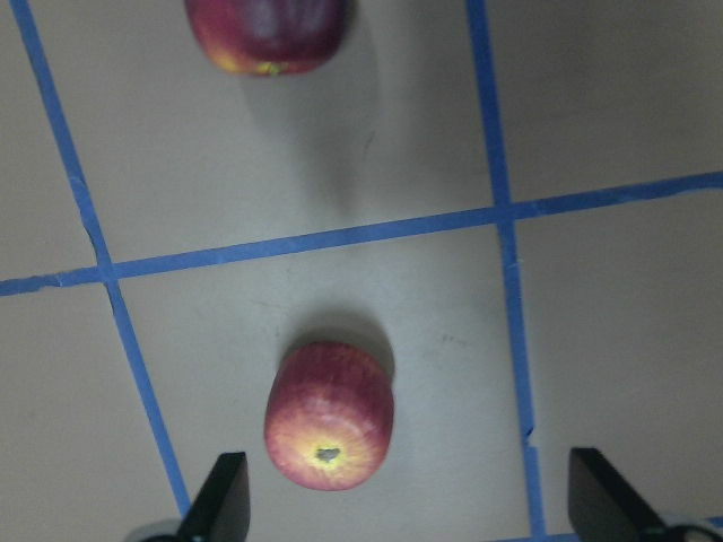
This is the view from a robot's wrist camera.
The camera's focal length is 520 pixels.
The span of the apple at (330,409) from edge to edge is 2.7 in.
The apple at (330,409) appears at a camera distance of 10.7 in.
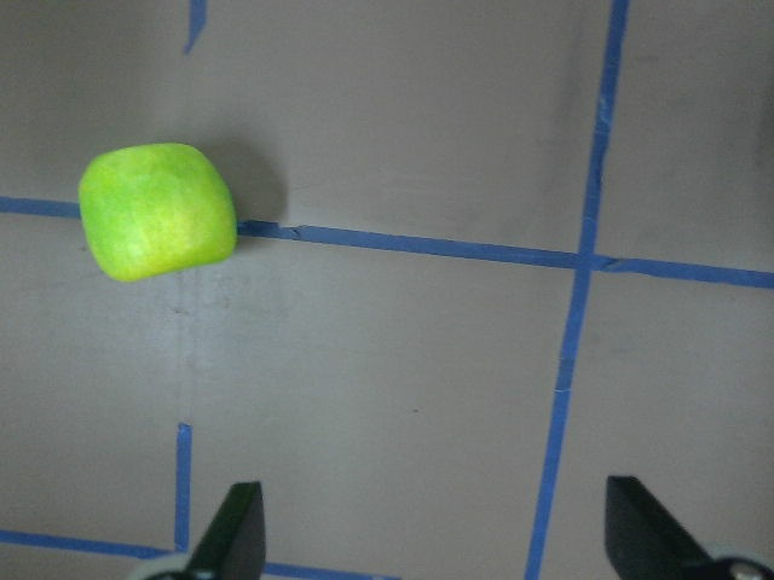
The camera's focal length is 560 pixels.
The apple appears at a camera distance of 11.4 in.
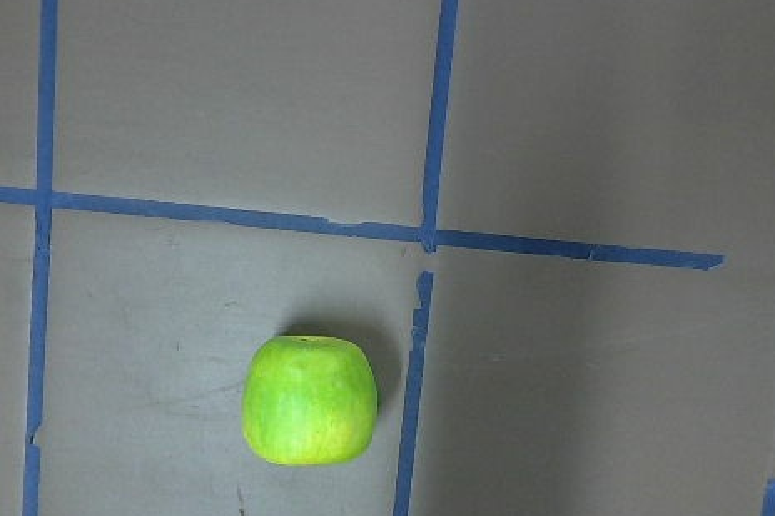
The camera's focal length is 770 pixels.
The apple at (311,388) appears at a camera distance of 17.0 in.
